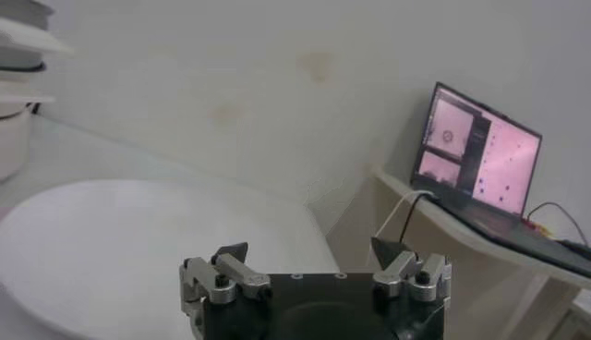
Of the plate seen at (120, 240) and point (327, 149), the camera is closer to the plate seen at (120, 240).
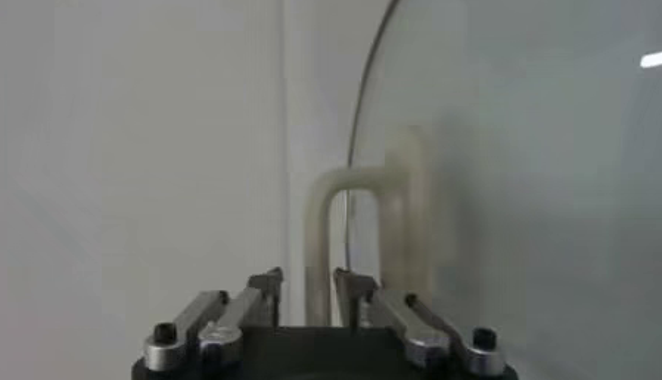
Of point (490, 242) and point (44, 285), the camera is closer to point (490, 242).
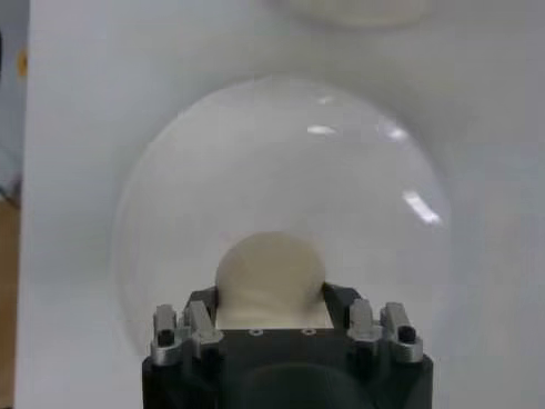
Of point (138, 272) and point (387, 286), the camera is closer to point (138, 272).
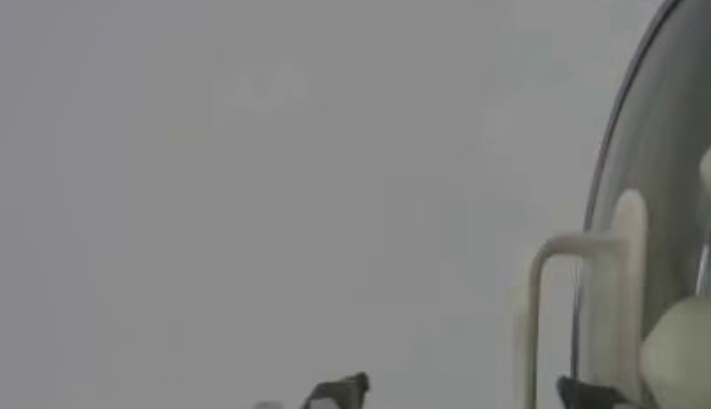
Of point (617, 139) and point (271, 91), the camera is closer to point (617, 139).
